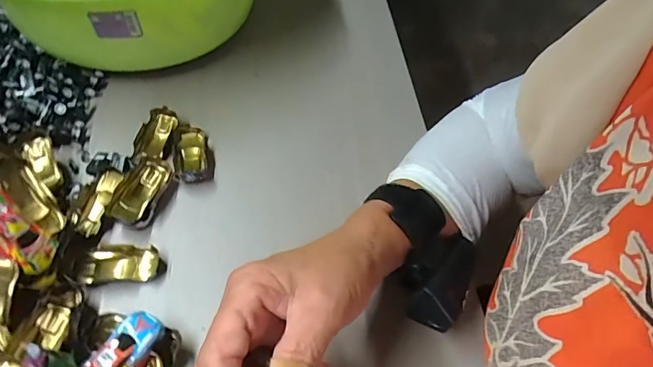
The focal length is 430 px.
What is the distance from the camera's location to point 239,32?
0.501 m

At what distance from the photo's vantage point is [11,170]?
0.330 m

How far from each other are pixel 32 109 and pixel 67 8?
0.105 meters

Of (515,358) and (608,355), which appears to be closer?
(608,355)

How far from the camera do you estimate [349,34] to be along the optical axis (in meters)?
0.554

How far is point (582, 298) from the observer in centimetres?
22.4

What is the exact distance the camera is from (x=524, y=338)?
24.7 cm

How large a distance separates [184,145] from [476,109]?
26.9 centimetres

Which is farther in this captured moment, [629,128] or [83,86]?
[83,86]

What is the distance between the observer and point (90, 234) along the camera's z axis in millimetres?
361

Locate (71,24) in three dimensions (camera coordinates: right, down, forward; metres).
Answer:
(-0.226, -0.141, 0.386)

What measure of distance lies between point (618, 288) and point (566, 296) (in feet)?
0.097

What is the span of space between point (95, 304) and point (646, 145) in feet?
1.203

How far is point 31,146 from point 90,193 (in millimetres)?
75

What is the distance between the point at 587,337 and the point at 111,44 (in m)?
0.440

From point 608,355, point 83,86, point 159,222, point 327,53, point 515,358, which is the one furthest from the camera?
point 327,53

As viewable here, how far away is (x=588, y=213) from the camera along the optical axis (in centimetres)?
23.1

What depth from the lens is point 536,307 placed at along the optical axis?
0.804 ft

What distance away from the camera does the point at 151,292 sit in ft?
1.092

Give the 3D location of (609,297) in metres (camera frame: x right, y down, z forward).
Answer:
(0.138, 0.056, 0.212)

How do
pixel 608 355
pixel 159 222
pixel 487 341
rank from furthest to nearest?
pixel 159 222
pixel 487 341
pixel 608 355

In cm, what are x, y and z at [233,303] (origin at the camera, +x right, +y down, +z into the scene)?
(-4.6, 5.9, 21.3)

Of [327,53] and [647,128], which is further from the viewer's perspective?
[327,53]
